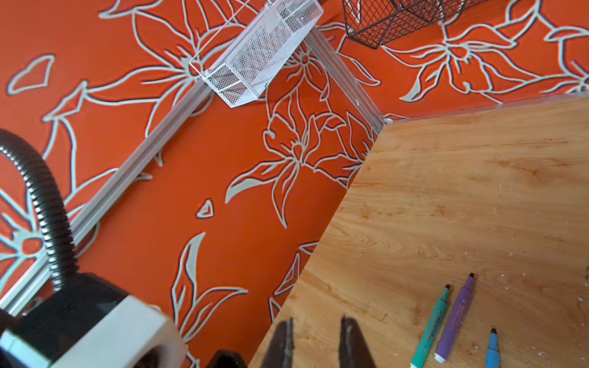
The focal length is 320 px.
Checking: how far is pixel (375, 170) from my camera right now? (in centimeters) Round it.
80 cm
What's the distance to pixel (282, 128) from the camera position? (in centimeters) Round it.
79 cm
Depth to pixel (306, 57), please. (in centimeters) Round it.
81 cm
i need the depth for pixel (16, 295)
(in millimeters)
553 mm
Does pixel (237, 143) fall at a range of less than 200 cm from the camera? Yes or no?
yes
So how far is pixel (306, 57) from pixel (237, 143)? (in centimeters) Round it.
29 cm
